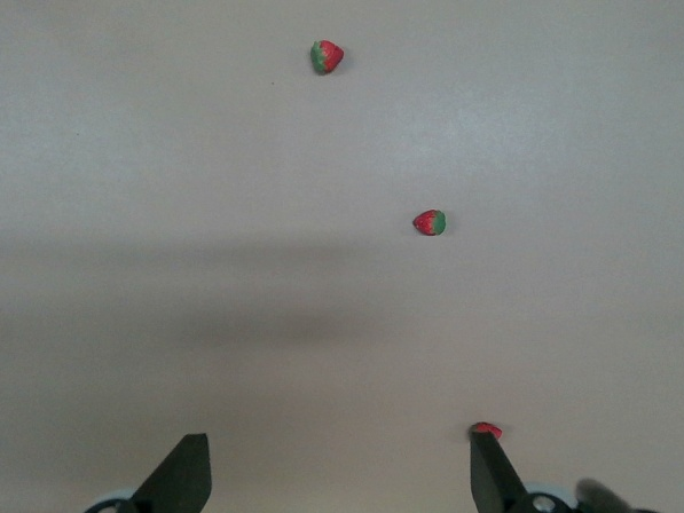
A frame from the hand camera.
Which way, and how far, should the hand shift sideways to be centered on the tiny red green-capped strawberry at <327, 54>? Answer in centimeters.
left: 3.3 cm
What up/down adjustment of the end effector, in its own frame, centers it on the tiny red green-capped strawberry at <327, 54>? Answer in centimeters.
up: 26.6 cm
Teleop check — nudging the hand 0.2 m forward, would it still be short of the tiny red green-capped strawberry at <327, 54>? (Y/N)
Y
